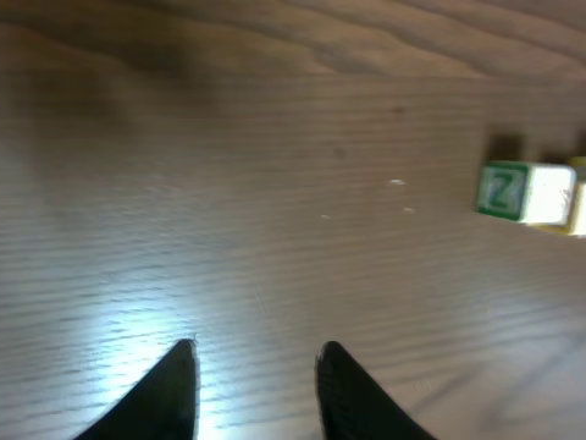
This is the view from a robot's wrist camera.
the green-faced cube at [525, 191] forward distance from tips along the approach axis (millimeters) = 116
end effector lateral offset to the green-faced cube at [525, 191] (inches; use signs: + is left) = -5
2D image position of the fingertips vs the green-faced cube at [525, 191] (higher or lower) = lower
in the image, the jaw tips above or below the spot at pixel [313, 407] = above
